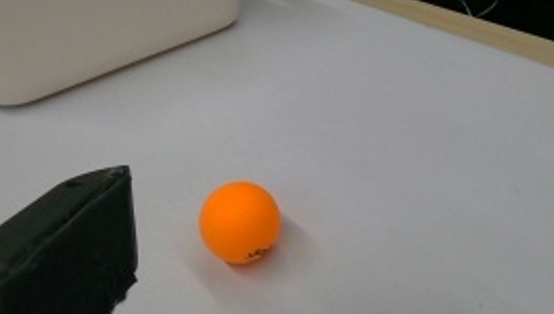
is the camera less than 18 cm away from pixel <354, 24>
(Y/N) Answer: N
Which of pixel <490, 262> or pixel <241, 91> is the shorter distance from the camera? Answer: Pixel <490, 262>
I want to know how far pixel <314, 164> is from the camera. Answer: 28.5 cm
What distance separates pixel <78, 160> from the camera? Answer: 31.3 cm
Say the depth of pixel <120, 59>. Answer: 39.2 cm
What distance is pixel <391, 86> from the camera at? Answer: 34.6 cm
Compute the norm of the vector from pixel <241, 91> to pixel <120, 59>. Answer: 11.2 cm
